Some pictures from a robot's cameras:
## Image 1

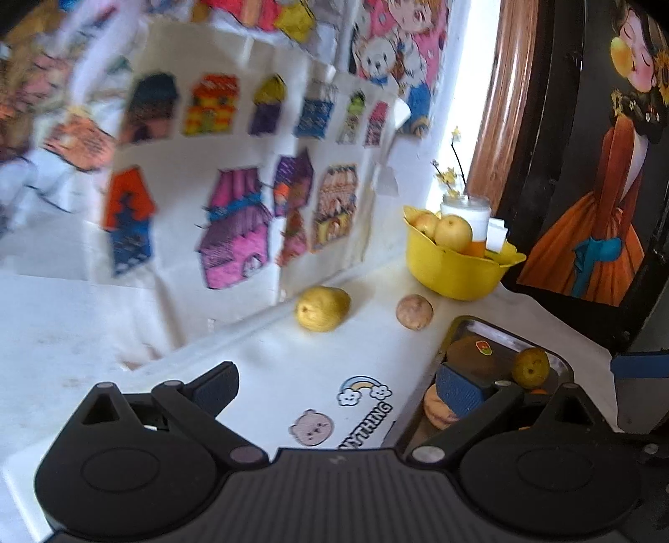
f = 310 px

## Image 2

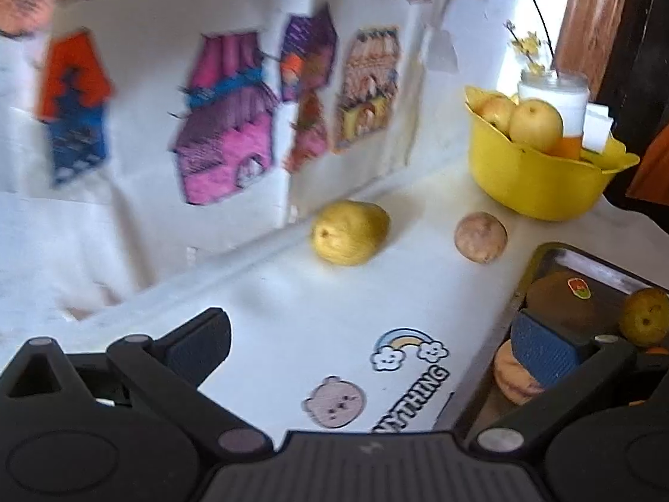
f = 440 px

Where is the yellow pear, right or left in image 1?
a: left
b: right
b
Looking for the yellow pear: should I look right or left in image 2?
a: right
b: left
a
